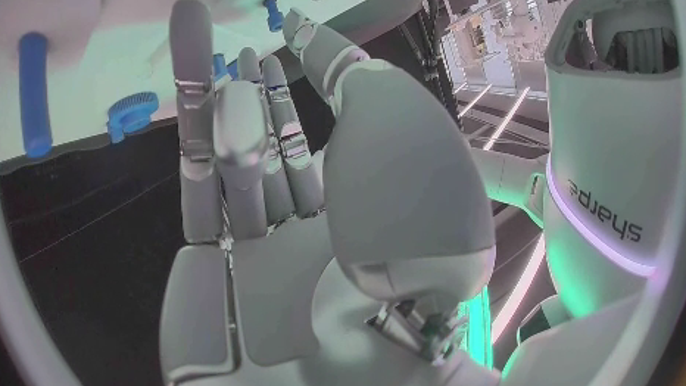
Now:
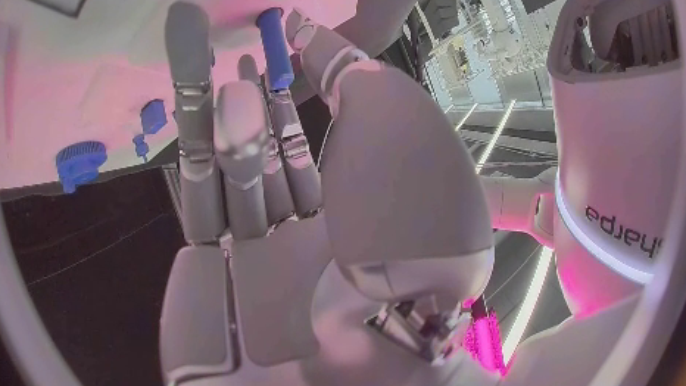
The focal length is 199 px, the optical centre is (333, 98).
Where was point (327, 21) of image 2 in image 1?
out of view
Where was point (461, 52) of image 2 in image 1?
[479, 31]
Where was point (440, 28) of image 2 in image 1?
[459, 4]
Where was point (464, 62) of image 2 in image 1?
[481, 41]
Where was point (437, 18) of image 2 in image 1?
out of view
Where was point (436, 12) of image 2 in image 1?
out of view
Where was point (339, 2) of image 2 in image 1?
out of view
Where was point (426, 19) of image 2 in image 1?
out of view
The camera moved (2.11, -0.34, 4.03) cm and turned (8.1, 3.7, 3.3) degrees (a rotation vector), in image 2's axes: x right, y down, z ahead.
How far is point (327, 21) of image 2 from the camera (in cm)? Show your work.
In image 1: out of view, so can't triangulate
Depth ≈ 21.7 cm
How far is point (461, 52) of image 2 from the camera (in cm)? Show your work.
In image 1: (479, 31)
Lens distortion: too large to triangulate
Depth ≈ 296.3 cm
